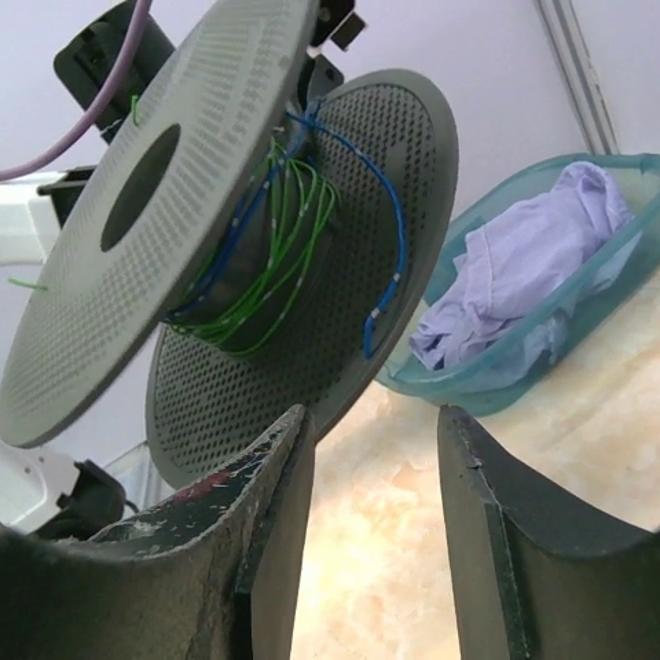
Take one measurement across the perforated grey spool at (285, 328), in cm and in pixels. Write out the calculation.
Real span ≈ 17.0 cm
Edge pixels: (175, 484), (446, 102)
Apparent span = √((446 − 175)² + (484 − 102)²) = 468 px
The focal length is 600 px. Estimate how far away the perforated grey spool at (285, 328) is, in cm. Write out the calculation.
Depth = focal length × real span ÷ apparent span = 600 × 17.0 ÷ 468 = 21.8 cm
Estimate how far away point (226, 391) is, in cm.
22.8
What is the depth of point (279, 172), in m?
0.217
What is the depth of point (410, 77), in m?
0.238
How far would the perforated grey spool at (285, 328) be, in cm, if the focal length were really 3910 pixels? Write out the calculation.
Depth = focal length × real span ÷ apparent span = 3910 × 17.0 ÷ 468 = 142.0 cm
